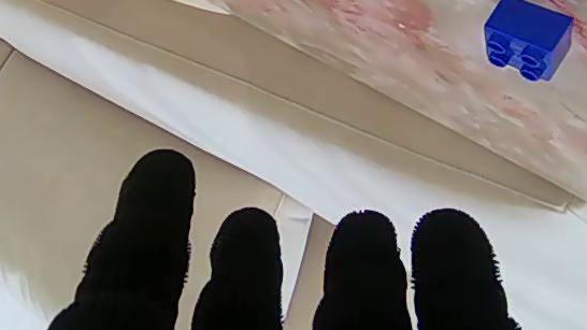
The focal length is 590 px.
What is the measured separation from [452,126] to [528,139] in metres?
0.07

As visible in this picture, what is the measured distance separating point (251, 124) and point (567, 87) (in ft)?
0.90

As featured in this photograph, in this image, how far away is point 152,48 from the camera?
0.59 meters

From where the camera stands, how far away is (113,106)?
1.999 ft

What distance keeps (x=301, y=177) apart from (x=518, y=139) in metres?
0.17

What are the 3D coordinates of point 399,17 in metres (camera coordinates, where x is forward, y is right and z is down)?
(0.366, 0.063, -0.091)

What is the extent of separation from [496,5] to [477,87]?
11.9 centimetres

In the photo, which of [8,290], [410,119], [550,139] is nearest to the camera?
[550,139]

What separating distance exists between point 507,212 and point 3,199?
491mm

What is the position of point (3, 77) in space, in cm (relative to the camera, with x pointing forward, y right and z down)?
(64.6, -34.3, -10.1)

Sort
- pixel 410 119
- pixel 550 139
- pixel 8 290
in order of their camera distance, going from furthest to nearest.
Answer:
1. pixel 8 290
2. pixel 410 119
3. pixel 550 139

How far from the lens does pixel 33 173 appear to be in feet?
2.00

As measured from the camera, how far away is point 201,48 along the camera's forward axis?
1.891 ft

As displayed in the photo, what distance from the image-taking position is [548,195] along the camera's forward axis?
490 millimetres

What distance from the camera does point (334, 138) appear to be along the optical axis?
1.717ft

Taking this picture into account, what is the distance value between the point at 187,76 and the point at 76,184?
0.17 metres

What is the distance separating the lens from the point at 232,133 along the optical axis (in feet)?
1.79

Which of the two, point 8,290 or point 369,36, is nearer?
point 369,36

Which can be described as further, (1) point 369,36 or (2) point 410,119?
(2) point 410,119

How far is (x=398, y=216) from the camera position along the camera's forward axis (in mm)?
507

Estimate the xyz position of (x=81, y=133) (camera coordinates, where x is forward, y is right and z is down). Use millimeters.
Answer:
(607, -228, -33)

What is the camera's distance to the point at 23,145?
2.027 feet
